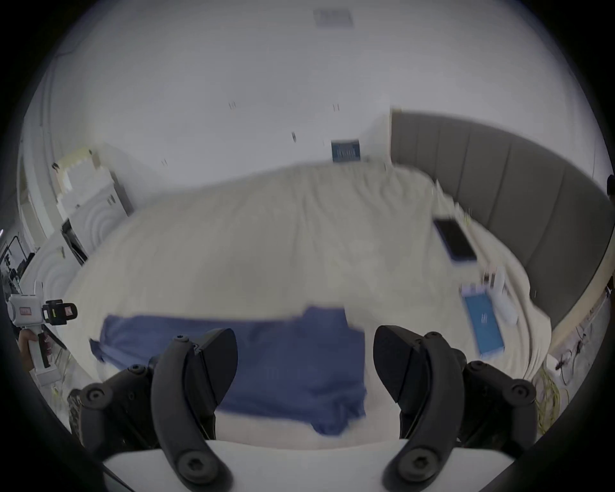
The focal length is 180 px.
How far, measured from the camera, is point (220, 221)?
1.949ft

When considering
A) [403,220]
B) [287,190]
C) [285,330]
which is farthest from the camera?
[287,190]

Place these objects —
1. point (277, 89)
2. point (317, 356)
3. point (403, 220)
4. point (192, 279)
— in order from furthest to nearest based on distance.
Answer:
point (277, 89) > point (403, 220) > point (192, 279) > point (317, 356)

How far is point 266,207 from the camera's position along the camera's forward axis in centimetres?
62.0

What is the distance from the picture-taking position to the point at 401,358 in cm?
7.5

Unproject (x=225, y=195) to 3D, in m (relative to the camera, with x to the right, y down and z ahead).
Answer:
(-0.394, -0.243, 0.794)

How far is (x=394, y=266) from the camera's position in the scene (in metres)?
0.35

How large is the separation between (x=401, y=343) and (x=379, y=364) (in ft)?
0.10

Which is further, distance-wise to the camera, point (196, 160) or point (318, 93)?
point (196, 160)

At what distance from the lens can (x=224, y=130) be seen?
91.1 centimetres

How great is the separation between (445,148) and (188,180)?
4.912ft

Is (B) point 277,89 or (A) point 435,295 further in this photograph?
(B) point 277,89

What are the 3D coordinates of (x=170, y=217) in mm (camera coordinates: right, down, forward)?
(-683, -147, 734)

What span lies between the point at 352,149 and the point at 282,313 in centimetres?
107.2

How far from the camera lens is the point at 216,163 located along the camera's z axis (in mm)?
1038

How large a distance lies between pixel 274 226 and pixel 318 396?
1.418ft

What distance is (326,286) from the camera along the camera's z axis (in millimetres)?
344

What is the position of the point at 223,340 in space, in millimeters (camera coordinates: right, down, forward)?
(-48, 54, 89)

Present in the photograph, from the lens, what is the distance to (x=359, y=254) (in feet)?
1.29

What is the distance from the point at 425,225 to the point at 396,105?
3.088ft

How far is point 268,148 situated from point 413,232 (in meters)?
0.97

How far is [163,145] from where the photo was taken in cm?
89.5
